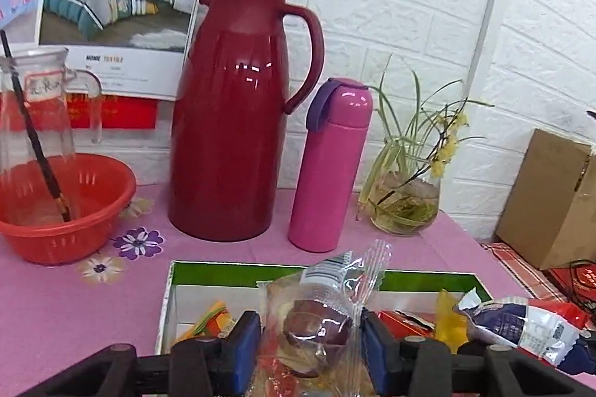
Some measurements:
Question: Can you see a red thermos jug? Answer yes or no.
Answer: Yes

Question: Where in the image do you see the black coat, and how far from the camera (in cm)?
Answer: I can't tell, because I don't see any black coat.

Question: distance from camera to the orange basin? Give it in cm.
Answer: 31.7 cm

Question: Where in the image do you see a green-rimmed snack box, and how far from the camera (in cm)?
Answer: (227, 273), 30.0 cm

